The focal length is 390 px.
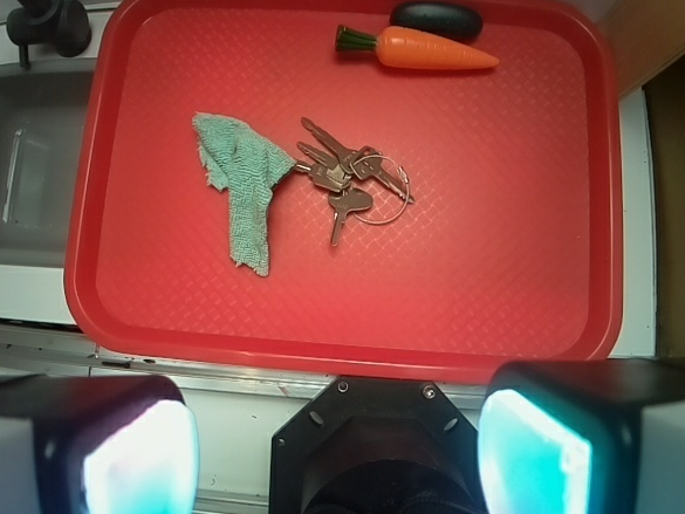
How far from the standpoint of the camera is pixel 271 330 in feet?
0.93

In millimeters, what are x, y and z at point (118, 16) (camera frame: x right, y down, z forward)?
(-185, -200, 296)

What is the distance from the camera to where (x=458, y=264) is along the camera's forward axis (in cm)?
28.9

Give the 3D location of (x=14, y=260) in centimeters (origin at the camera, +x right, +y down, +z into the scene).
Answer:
(-27.0, 0.3, 29.0)

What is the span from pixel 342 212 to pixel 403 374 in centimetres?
12.3

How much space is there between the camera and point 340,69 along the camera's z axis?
0.30 m

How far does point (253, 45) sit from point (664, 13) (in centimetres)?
30.3

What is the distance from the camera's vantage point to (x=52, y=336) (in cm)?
28.3

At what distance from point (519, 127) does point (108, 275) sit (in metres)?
0.34

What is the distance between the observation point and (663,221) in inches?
11.49

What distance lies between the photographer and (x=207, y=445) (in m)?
0.28

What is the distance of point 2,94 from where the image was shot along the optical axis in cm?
30.6

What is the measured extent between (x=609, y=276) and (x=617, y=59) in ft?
0.58

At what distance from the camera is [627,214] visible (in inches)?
11.70

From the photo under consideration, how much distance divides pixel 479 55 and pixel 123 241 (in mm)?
311

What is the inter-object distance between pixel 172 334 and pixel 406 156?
221mm

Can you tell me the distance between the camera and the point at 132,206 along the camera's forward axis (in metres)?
0.29

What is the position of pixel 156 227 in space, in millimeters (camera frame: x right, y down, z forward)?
(-144, -23, 290)
